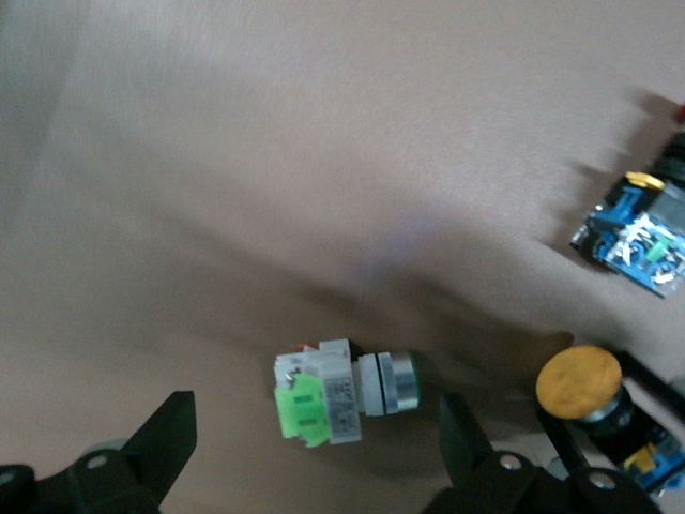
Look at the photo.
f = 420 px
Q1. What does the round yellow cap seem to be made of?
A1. Probably plastic

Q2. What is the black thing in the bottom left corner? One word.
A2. Gripper

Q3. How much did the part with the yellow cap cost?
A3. Can't tell from the photo

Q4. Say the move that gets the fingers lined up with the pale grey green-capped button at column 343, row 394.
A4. 0.9cm right; 0.4cm up.

